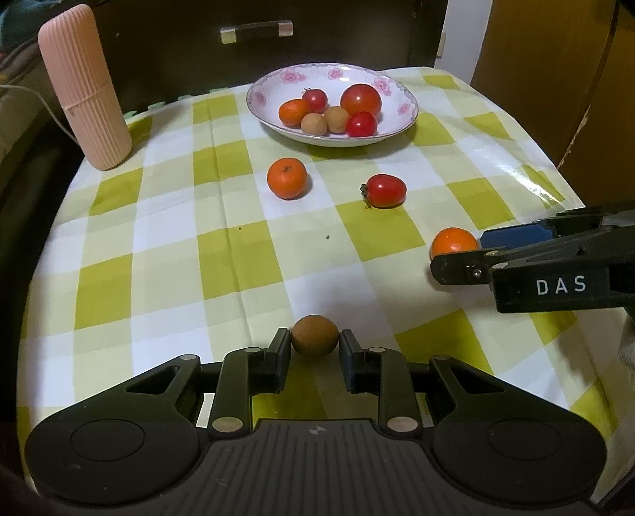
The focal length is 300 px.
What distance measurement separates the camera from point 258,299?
0.193m

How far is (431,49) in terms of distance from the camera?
346 mm

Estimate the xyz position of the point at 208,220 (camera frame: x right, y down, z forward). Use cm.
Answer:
(-8.7, -3.9, 22.6)

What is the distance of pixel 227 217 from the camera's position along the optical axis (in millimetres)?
228

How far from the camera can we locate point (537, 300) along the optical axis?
0.095 metres

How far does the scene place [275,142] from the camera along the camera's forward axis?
281mm

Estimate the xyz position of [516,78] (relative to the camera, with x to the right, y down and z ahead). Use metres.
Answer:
(0.591, -0.563, 0.591)

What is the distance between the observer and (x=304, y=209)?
9.29 inches

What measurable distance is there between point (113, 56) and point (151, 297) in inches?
13.46

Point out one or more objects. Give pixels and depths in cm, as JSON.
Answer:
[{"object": "small round brown fruit", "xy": [316, 335], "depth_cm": 14.7}, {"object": "green-and-white checked tablecloth", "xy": [167, 254], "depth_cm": 20.7}, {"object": "flowered white bowl", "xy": [393, 85], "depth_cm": 30.2}]

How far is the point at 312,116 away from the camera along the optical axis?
0.840 feet

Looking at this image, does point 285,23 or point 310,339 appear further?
point 285,23

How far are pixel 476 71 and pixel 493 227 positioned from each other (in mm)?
900

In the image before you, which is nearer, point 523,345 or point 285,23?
point 523,345

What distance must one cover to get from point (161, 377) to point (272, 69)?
1.338 feet

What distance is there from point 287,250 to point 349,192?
0.079 m

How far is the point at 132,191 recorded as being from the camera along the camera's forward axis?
242 mm

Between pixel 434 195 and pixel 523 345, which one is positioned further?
pixel 434 195
